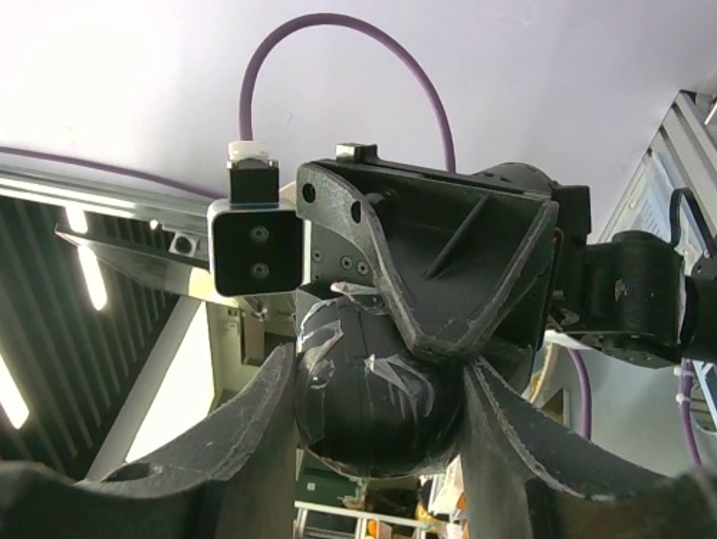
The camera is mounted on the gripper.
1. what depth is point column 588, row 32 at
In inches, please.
22.7 inches
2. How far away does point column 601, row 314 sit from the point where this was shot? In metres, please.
0.376 metres
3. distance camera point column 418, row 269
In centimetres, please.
16.1 centimetres
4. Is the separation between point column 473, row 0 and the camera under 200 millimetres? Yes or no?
no
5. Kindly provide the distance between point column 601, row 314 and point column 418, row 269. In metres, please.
0.263 metres
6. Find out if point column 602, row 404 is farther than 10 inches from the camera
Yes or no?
yes
